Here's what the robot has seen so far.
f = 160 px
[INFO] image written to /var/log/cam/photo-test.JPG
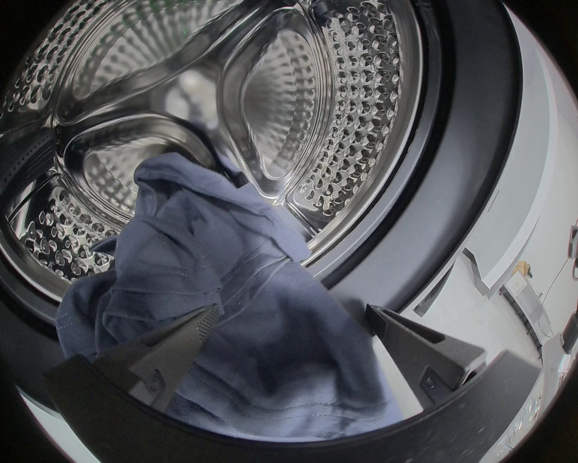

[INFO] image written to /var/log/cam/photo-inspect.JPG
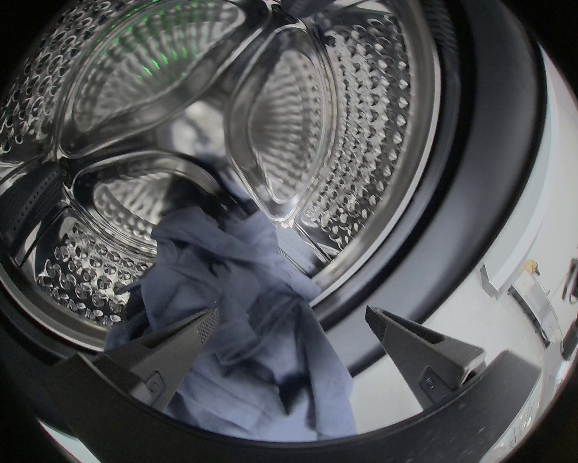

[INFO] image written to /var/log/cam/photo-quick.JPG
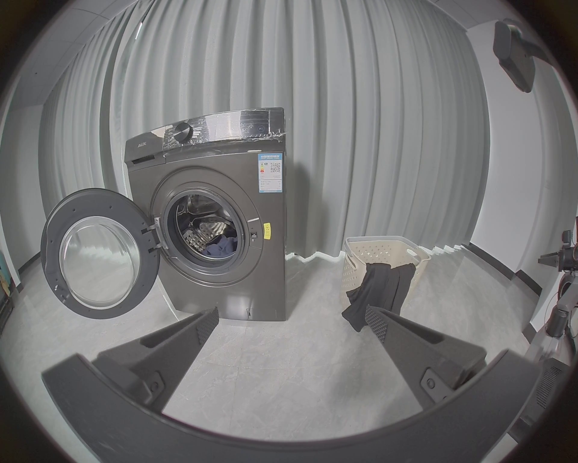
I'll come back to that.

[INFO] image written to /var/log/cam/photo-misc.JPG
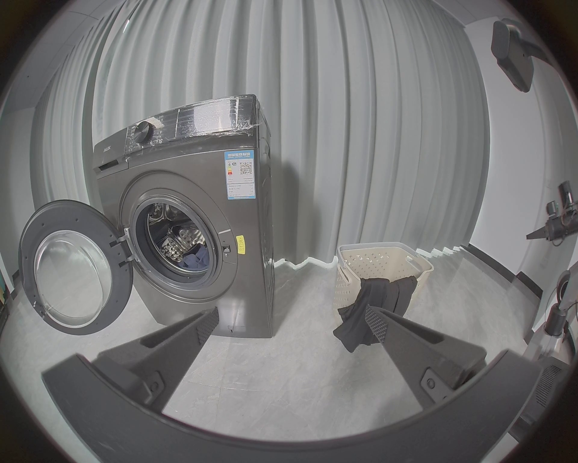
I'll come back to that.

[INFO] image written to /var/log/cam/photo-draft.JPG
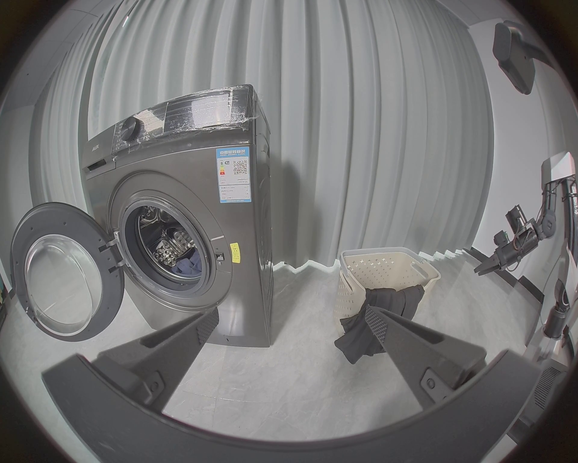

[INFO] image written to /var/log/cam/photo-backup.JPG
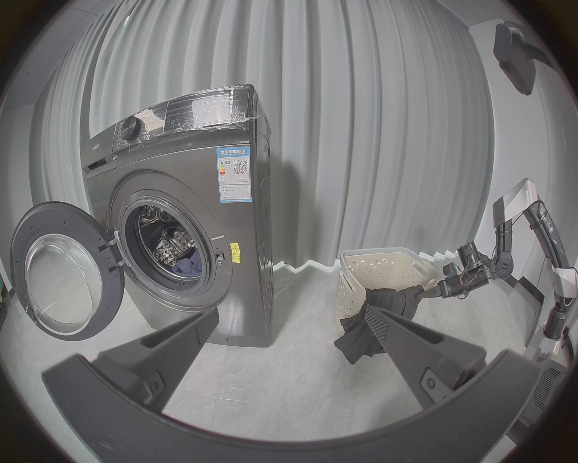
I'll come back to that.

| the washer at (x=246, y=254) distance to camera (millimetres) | 364 |
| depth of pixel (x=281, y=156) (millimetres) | 840 |
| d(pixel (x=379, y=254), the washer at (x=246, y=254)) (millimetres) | 589 |
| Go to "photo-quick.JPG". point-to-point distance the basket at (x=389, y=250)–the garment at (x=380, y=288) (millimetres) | 376 |
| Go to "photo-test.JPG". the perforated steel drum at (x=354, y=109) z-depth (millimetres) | 207 |
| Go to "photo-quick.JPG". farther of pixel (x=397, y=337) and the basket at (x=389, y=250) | basket at (x=389, y=250) |
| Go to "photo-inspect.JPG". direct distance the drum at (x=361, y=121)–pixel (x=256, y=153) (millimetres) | 182 |
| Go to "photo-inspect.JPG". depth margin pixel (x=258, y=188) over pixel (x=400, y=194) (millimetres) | 167 |
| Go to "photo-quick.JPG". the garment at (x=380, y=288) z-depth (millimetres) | 508 |
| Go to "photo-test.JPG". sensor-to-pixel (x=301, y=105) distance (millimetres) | 261 |
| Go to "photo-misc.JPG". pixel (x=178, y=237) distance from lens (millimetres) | 721 |
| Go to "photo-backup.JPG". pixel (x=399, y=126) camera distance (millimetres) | 716 |
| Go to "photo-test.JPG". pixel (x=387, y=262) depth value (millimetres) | 101 |
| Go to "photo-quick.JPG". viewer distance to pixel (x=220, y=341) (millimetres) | 574 |
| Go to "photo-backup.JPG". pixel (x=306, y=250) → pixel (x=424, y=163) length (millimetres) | 1104 |
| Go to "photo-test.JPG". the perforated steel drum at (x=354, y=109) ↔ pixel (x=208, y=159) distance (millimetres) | 253 |
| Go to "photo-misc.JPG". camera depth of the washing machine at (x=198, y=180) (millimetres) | 334 |
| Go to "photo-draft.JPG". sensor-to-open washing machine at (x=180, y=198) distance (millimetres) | 312 |
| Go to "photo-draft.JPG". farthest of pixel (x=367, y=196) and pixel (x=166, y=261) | pixel (x=367, y=196) |
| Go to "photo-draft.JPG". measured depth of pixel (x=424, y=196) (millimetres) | 954 |
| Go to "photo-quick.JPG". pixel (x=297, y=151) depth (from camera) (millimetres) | 942 |
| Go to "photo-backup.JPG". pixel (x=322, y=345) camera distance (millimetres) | 575 |
